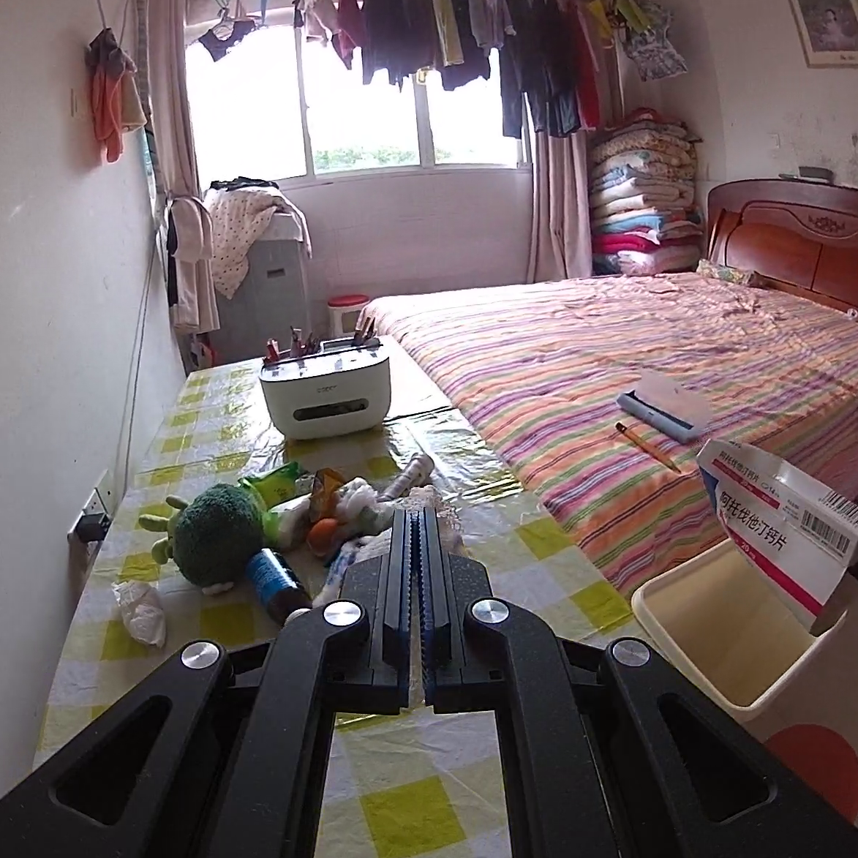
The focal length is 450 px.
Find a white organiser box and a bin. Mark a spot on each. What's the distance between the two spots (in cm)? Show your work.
White organiser box: at (327, 390), depth: about 65.0 cm
Bin: at (685, 609), depth: about 36.0 cm
Difference in the image plane: about 45.9 cm
Depth difference = 65.0 - 36.0 = 29.0 cm
Total distance = sqrt(difference in the image plane^2 + depth difference^2) = sqrt(45.9^2 + 29.0^2) = 54.3 cm
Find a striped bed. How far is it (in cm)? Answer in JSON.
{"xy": [553, 363], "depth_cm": 90.4}
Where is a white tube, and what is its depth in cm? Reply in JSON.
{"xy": [407, 478], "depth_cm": 53.7}
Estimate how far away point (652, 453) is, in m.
0.553
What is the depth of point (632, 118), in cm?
217.8
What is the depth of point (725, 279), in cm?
180.3
